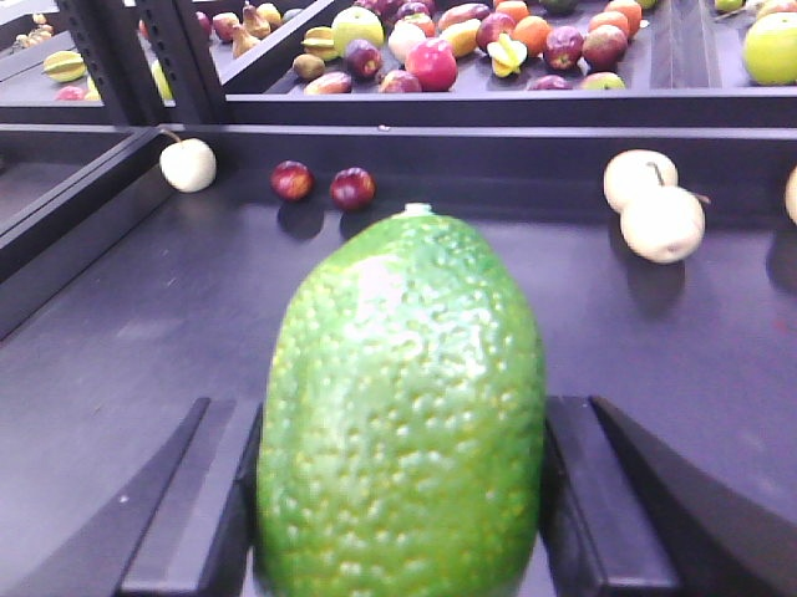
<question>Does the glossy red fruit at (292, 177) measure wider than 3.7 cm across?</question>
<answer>yes</answer>
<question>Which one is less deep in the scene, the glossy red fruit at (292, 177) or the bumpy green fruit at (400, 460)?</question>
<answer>the bumpy green fruit</answer>
